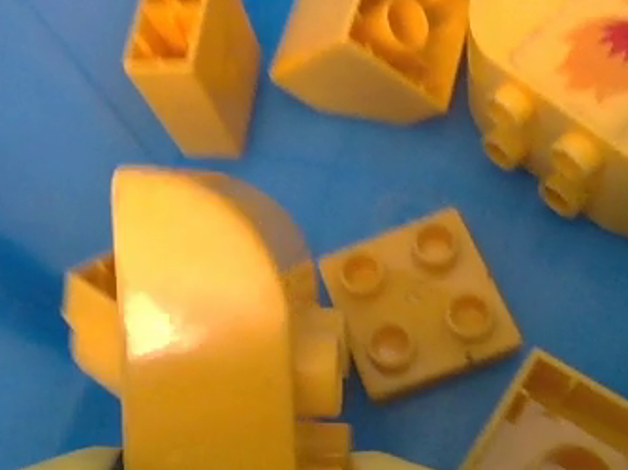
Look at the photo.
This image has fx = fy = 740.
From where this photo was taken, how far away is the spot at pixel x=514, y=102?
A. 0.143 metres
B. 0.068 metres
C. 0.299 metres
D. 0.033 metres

A.

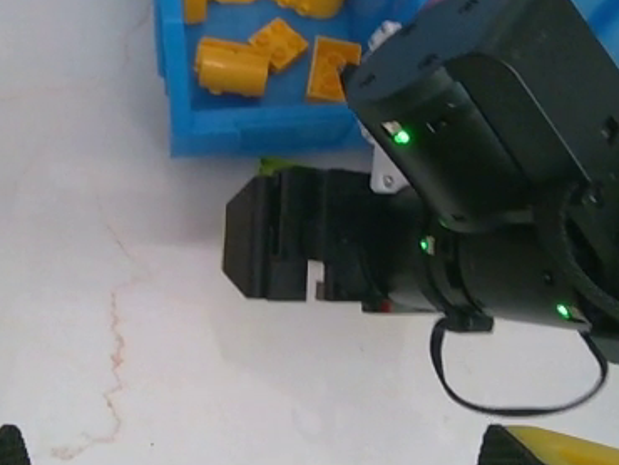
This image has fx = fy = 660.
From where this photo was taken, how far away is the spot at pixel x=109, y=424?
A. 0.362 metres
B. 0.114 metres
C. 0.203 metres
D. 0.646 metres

A.

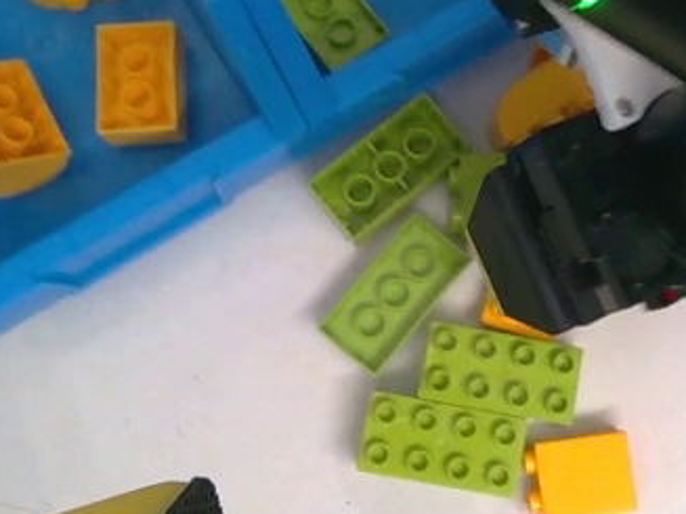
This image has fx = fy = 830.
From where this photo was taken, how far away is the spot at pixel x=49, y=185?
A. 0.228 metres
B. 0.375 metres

B.

